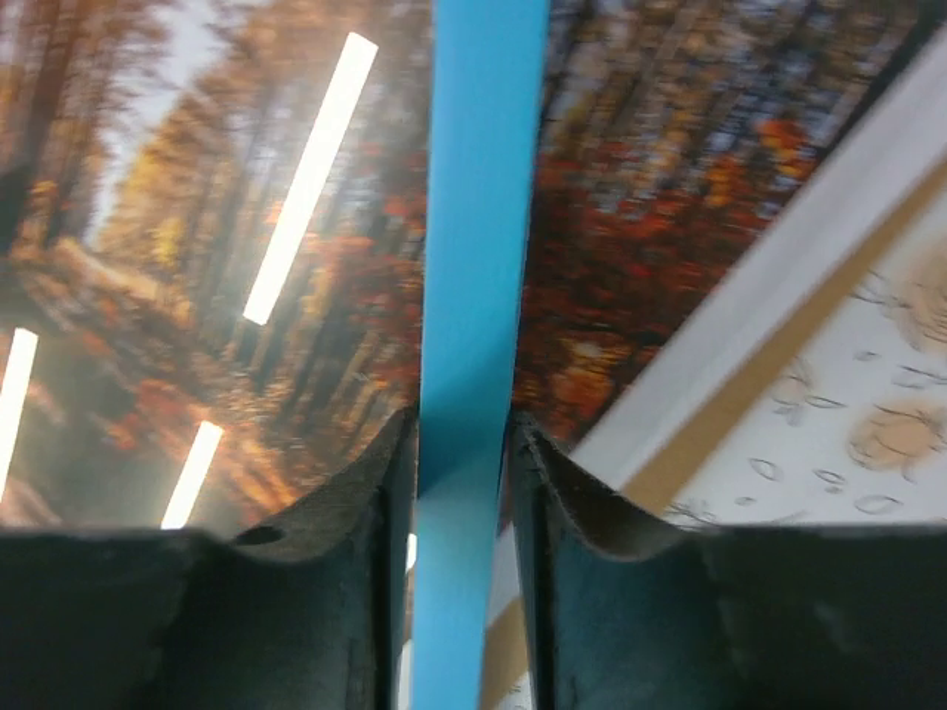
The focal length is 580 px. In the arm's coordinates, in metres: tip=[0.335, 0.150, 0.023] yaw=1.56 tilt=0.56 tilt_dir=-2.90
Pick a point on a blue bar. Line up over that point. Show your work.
Blue bar: at (489, 40)
Where the gripper would land: (462, 425)
Gap right in the image ≈ 0.008 m
Gap up in the image ≈ 0.085 m
Image right, in the arm's axes = (cos(yaw), sin(yaw)) = (cos(1.56), sin(1.56)) = (0.011, 1.000)
Image up, in the arm's axes = (-sin(yaw), cos(yaw)) = (-1.000, 0.011)
Move = gap right × image right + gap up × image up = 0.008 × (0.011, 1.000) + 0.085 × (-1.000, 0.011) = (-0.085, 0.009) m
Goal = tip + move = (0.335, 0.150) + (-0.085, 0.009) = (0.250, 0.159) m
Distance to move = √((-0.085)² + 0.009²) = 0.085 m
Already lined up (within 0.02 m)? 0.085 ≥ 0.02, so no
